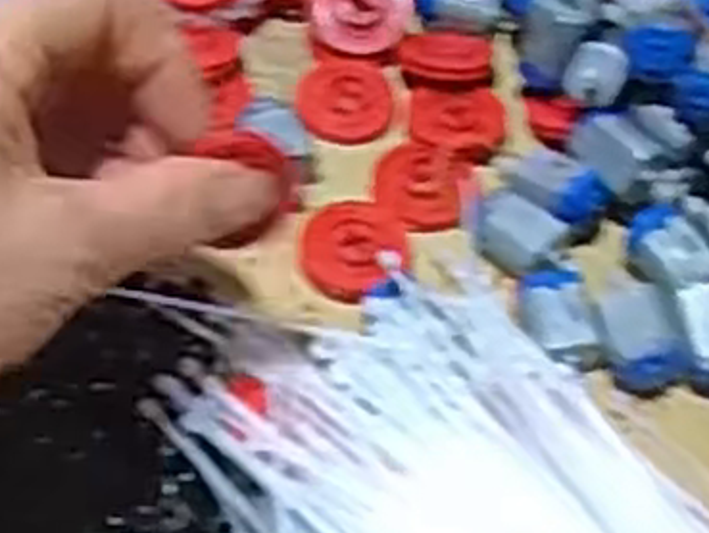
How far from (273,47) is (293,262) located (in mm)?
89

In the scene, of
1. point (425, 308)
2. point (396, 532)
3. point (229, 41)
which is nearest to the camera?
point (396, 532)

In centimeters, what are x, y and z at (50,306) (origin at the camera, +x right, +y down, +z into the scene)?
(-6.3, 0.8, 30.0)

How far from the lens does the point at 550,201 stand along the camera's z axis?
1.401 feet

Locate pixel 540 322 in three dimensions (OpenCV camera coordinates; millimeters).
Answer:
(51, 15, 407)

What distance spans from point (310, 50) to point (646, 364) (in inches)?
6.22

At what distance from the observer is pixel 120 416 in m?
0.371

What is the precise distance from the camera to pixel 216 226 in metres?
0.336

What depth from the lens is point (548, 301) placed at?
0.408 metres

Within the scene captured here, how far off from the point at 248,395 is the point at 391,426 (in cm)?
3.7

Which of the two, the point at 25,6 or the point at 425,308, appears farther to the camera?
the point at 425,308

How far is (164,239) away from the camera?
32.5cm

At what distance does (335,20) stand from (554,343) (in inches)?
5.41

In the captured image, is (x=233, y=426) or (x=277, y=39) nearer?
(x=233, y=426)

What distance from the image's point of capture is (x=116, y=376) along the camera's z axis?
0.378 m

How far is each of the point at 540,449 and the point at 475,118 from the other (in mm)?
124

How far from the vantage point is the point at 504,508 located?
14.35 inches

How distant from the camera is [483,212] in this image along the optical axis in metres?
0.421

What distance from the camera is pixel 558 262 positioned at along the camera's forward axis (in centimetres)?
42.3

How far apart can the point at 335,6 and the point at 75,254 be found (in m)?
0.196

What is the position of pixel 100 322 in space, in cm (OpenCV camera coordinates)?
(-6.9, 1.5, 39.5)

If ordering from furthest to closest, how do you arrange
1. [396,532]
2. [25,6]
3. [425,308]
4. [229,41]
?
[229,41], [425,308], [396,532], [25,6]

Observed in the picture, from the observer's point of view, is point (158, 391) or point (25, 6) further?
point (158, 391)
